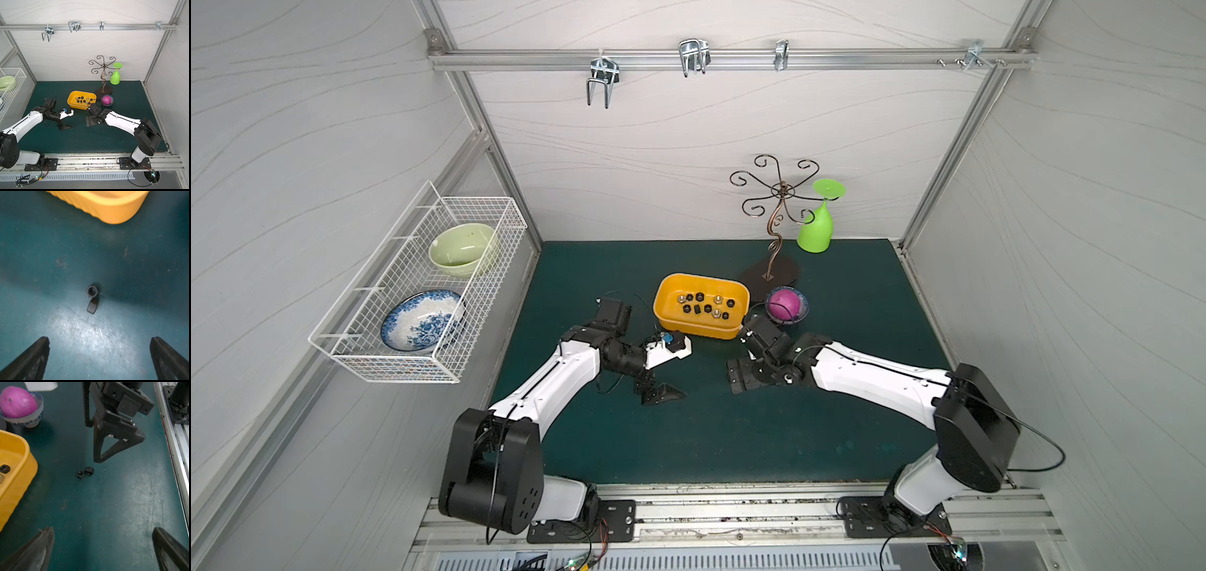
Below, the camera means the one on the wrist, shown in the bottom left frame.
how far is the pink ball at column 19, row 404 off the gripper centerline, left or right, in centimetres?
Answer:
Left 19.2 centimetres.
